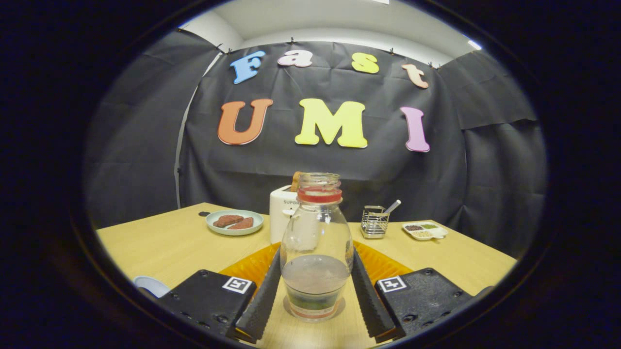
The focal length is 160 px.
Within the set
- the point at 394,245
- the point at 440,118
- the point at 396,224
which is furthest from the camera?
the point at 440,118

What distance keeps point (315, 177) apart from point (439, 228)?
2.038ft

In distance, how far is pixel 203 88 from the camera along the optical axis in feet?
2.315

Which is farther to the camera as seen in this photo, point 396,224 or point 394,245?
point 396,224

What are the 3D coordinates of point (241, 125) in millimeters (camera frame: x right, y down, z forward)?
(-386, -333, 729)

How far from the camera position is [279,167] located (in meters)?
0.705

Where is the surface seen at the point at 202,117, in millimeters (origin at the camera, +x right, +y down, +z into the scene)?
(-690, -446, 717)

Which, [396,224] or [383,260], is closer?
[383,260]

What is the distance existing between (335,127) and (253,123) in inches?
16.33

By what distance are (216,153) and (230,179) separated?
0.190m

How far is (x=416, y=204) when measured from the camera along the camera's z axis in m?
0.691

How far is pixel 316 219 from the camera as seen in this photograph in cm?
10.0

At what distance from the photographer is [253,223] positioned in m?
0.482

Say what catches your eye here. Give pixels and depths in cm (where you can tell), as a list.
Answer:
- divided snack tray (425, 230): 44.5 cm
- white toaster (283, 213): 33.3 cm
- clear bottle (316, 252)
- orange coaster (253, 266): 8.9 cm
- pale wooden bench (160, 247)
- wire holder (375, 222)

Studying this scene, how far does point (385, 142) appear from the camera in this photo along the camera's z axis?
0.693 metres

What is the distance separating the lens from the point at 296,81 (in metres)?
0.732

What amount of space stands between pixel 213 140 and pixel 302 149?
512 millimetres

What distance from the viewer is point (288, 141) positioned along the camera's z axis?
71.1 centimetres
